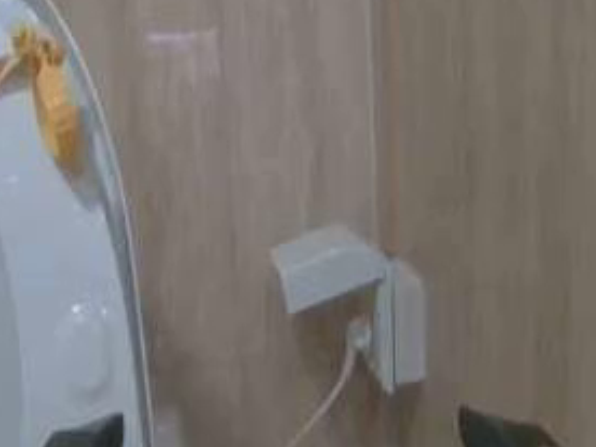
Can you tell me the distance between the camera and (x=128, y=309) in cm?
49.0

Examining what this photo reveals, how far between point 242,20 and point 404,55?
20.2 cm

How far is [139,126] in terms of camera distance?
811 mm

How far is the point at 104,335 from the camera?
480mm

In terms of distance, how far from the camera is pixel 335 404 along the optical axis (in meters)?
0.838

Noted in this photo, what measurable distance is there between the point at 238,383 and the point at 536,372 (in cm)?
40.1

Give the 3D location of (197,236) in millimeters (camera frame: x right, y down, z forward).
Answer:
(-120, 12, 824)

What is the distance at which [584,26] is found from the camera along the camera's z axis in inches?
17.67

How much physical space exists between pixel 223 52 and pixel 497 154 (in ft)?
1.217

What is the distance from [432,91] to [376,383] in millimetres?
292

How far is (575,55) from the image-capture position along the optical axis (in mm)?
457

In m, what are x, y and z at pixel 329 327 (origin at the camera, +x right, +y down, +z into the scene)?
(0.036, 0.092, 0.831)

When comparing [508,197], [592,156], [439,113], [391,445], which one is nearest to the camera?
[592,156]

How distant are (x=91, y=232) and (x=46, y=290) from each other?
0.151 ft

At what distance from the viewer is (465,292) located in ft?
2.034

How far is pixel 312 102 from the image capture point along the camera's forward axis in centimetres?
82.8

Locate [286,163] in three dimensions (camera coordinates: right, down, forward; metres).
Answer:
(-0.015, -0.053, 0.829)

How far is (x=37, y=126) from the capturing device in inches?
20.16

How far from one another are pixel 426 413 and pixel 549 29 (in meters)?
0.341

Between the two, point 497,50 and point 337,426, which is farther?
point 337,426

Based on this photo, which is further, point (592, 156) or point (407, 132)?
point (407, 132)

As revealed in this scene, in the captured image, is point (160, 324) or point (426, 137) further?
point (160, 324)

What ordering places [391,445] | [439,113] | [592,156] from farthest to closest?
[391,445] > [439,113] > [592,156]
